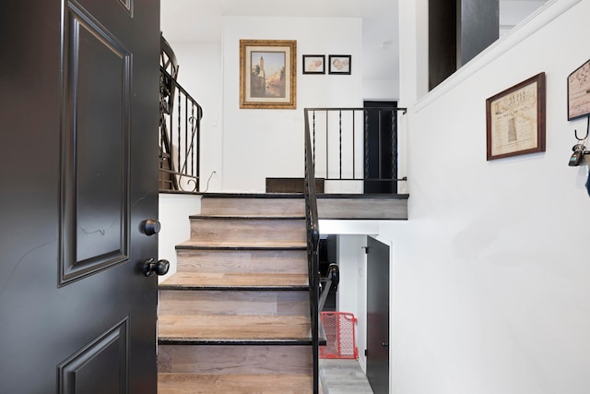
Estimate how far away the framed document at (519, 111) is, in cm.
131.8
